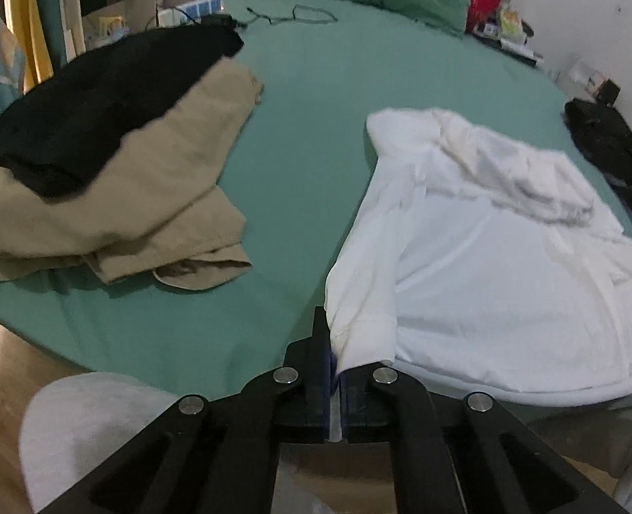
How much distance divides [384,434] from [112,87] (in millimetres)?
319

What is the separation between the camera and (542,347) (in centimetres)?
19.0

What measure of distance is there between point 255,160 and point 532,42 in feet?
7.494

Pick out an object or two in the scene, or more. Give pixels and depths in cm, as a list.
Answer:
- green bed [306, 118]: 35.2 cm
- white garment [485, 267]: 23.2 cm

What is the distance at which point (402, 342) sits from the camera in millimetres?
186

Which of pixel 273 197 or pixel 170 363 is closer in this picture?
pixel 170 363

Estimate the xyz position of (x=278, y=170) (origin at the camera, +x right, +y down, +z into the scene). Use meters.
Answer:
(-0.038, -0.085, 0.294)

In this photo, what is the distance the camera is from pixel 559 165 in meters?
0.299

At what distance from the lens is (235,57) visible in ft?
1.414

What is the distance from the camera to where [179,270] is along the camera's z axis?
20.9cm

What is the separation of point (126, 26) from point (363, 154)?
160.4 cm

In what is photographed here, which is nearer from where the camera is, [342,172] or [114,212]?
[114,212]

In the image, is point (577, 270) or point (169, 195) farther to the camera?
point (577, 270)

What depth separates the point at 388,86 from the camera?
45.1 centimetres

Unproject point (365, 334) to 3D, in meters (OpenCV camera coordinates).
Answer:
(0.017, 0.027, 0.105)

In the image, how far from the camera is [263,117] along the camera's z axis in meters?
0.339

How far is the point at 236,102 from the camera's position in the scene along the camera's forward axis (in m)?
0.297

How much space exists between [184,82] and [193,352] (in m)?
0.242
